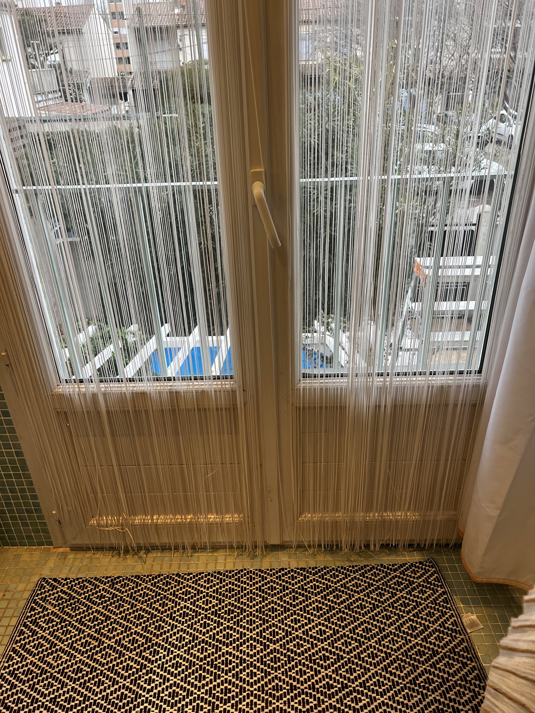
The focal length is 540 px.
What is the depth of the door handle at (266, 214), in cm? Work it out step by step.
Edges: (256, 180), (274, 248)
Physical size: about 14.4 cm
Size in pixels = sqrt((274 - 256)^2 + (248 - 180)^2) = 70 px
Distance = focal length * physical size / size in pixels = 540 * 14.4 / 70 = 111.1 cm
